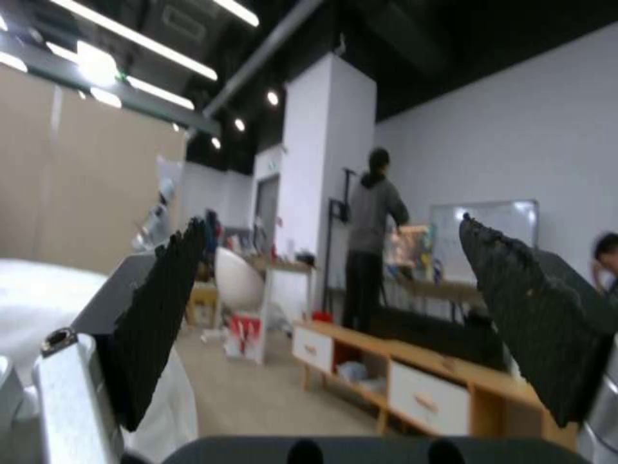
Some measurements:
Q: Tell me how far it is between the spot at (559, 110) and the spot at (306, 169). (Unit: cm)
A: 325.2 centimeters.
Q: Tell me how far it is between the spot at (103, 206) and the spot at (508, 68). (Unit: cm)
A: 532.2 centimeters.
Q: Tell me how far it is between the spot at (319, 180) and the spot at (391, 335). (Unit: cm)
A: 254.2 centimeters.
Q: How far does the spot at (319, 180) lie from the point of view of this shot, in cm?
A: 431.1 centimeters.
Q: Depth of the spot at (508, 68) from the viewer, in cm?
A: 425.6 centimeters.
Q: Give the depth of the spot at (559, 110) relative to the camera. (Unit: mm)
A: 3747 millimeters.
